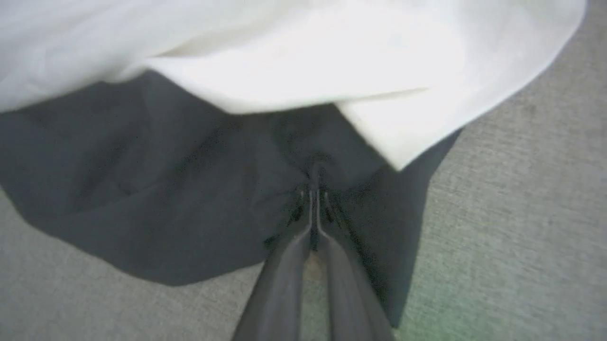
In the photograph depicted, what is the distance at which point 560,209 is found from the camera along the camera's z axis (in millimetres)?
83
